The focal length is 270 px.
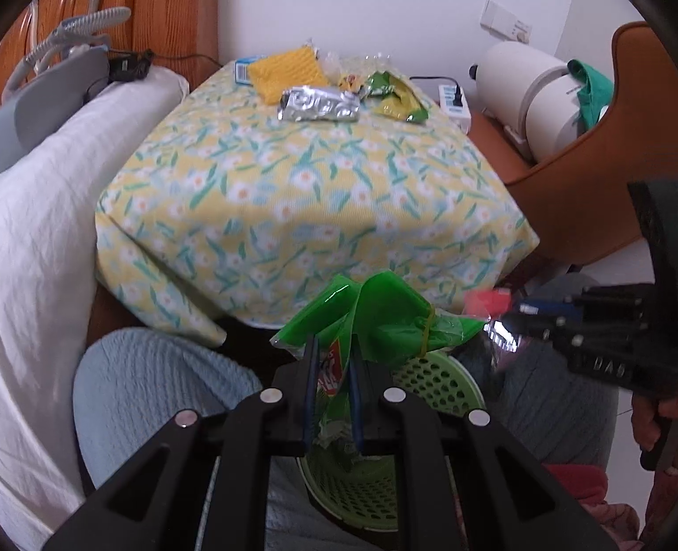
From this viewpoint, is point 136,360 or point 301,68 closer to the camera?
point 136,360

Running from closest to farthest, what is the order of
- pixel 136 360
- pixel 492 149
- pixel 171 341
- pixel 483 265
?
pixel 136 360, pixel 171 341, pixel 483 265, pixel 492 149

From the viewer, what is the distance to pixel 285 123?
0.803 feet

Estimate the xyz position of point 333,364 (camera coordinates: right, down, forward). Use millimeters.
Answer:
(-2, 38, 113)

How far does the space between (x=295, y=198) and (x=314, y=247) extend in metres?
0.05

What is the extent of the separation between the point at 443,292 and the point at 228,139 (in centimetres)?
27.9

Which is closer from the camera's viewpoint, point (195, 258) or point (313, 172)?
point (313, 172)

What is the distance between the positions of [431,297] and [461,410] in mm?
204

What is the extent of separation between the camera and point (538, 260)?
61.5cm

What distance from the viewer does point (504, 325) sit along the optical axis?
16.8 cm

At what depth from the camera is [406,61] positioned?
20.29 inches

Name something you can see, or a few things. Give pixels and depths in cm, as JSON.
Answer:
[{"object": "green wrapper", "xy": [380, 319], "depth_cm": 12.7}]

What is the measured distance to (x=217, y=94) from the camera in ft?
0.96

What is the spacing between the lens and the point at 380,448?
0.06 m

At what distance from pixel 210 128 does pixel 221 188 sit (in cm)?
10.7

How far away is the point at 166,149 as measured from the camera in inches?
7.92

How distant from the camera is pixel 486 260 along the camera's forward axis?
0.25 metres

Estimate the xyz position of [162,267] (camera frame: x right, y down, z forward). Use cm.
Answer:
(-16.6, -0.8, 21.7)
